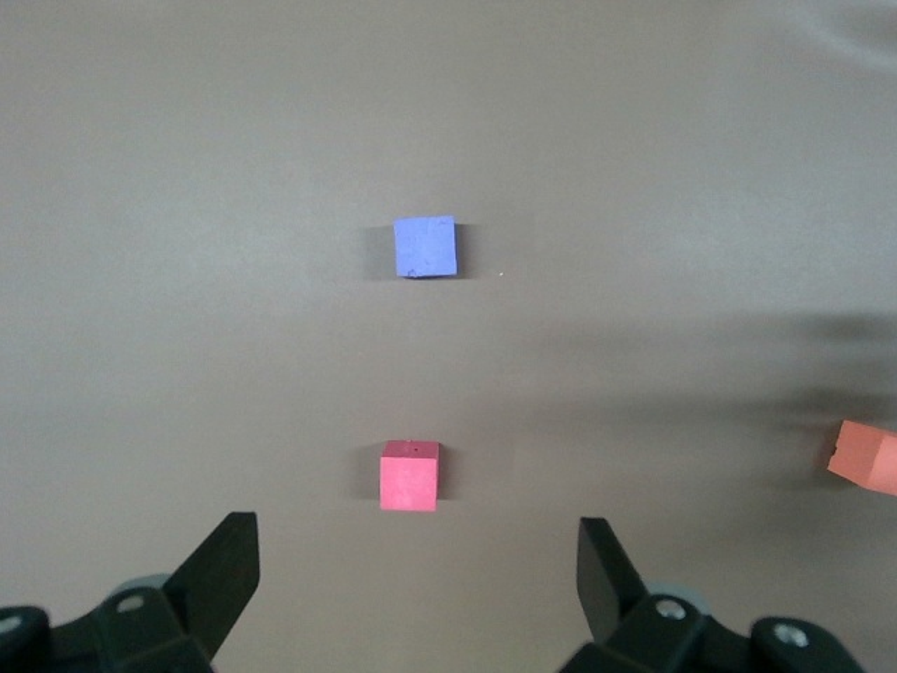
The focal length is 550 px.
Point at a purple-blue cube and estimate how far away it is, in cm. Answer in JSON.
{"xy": [425, 247], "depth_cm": 55.4}
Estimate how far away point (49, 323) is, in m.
0.624
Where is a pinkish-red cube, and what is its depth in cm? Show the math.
Location: (409, 476)
Endpoints: (409, 440), (409, 511)
Apparent size = 511 - 440 = 71 px
Actual size ~ 7.8 cm
Depth = focal length * actual size / apparent size = 550 * 7.8 / 71 = 60.4 cm
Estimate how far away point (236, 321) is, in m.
0.623
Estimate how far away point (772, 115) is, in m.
0.592
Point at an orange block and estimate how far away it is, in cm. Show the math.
Location: (865, 456)
Endpoints: (860, 485), (875, 427)
Apparent size = sqrt((875 - 860)**2 + (485 - 427)**2) = 60 px
Actual size ~ 6.6 cm
Depth = focal length * actual size / apparent size = 550 * 6.6 / 60 = 60.5 cm
